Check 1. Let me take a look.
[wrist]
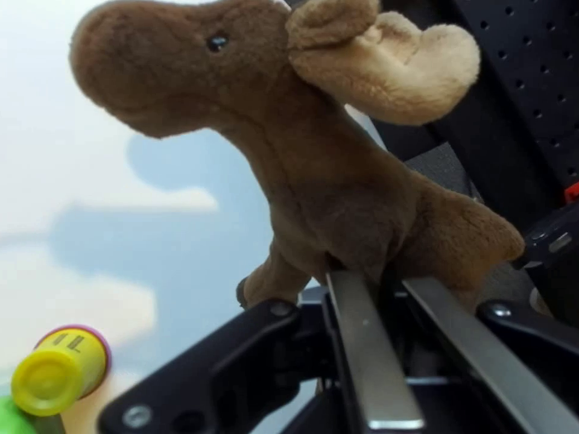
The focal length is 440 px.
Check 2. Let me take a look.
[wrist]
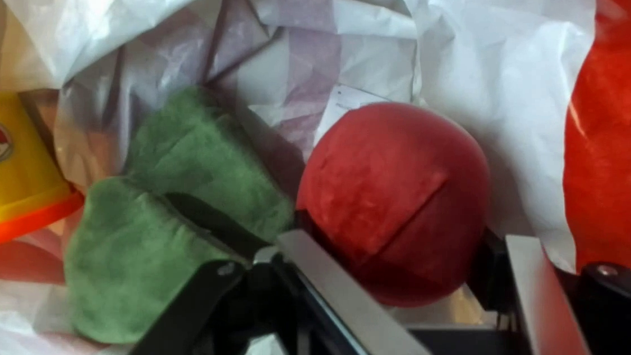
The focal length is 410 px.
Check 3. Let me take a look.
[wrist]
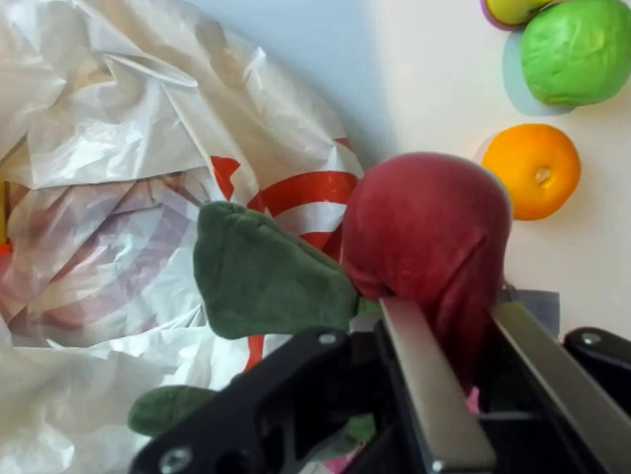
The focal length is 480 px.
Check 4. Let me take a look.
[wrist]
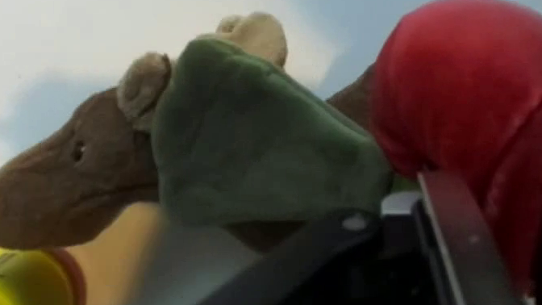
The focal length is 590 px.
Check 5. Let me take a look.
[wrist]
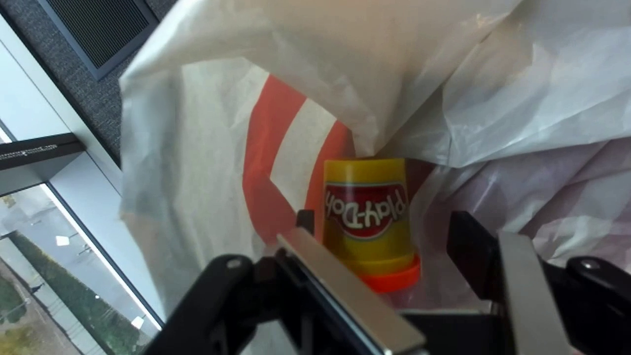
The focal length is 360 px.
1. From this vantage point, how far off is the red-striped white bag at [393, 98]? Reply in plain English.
Measured from the camera, the red-striped white bag at [393, 98] is 155 mm away.
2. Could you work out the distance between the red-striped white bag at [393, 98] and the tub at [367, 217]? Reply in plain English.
The actual distance between the red-striped white bag at [393, 98] and the tub at [367, 217] is close to 52 mm.
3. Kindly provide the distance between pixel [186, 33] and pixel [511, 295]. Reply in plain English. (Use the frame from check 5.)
The distance from pixel [186, 33] to pixel [511, 295] is 114 mm.
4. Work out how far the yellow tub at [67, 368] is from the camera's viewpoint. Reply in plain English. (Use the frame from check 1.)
From where the picture was taken, the yellow tub at [67, 368] is about 249 mm away.
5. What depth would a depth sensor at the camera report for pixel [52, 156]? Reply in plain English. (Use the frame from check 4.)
The range from the camera to pixel [52, 156] is 220 mm.
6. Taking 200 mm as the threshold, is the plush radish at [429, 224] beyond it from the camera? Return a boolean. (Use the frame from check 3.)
false
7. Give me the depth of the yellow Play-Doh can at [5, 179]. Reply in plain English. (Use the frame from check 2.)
Seen from the camera, the yellow Play-Doh can at [5, 179] lies at a depth of 158 mm.
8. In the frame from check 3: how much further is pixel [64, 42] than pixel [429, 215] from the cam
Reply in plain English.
Measured from the camera, pixel [64, 42] sits behind pixel [429, 215] by 190 mm.
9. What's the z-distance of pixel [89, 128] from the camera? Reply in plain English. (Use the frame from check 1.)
The distance between the lens and pixel [89, 128] is 319 mm.
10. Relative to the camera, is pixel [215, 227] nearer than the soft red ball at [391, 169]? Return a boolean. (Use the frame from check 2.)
false
